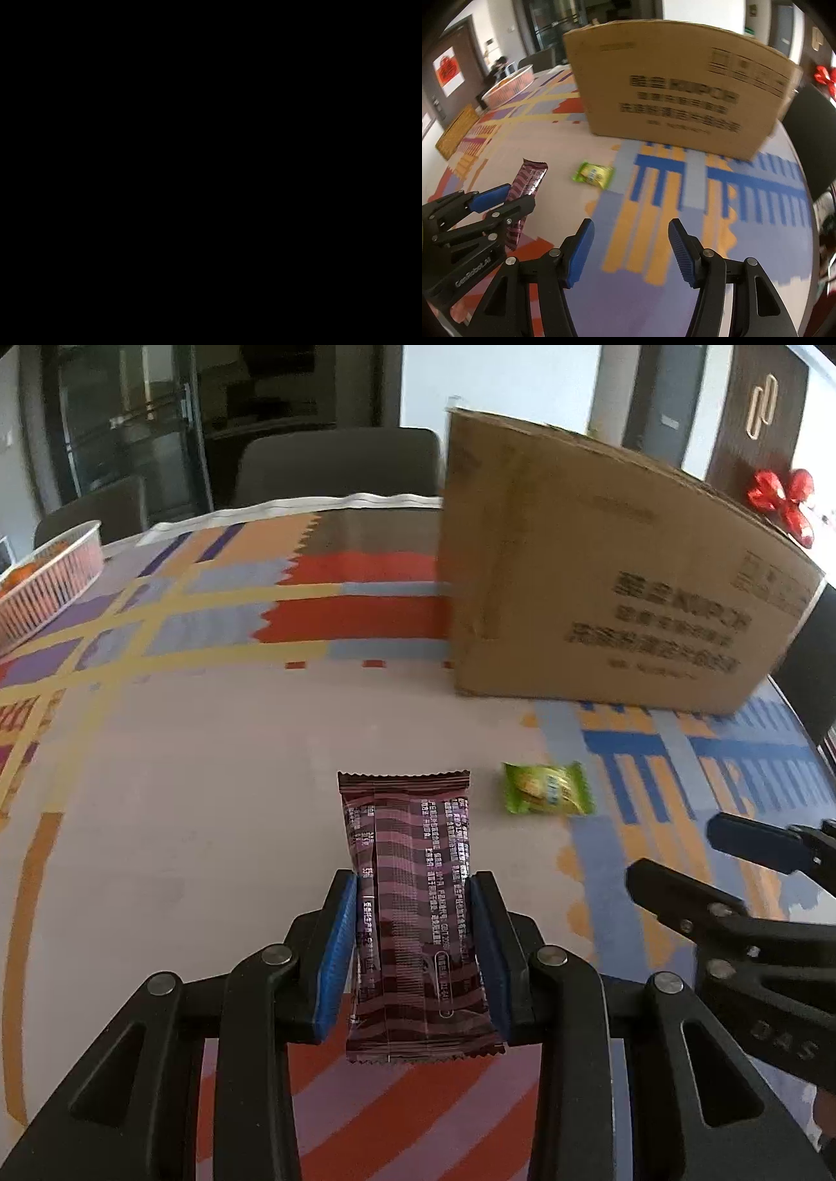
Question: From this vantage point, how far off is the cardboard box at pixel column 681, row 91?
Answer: approximately 12.8 cm

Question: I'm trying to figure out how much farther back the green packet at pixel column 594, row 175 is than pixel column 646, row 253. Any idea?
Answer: approximately 3.6 cm

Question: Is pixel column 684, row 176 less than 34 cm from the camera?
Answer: yep

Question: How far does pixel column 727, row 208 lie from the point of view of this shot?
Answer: approximately 14.7 cm

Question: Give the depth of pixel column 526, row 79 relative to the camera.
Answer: approximately 42.4 cm

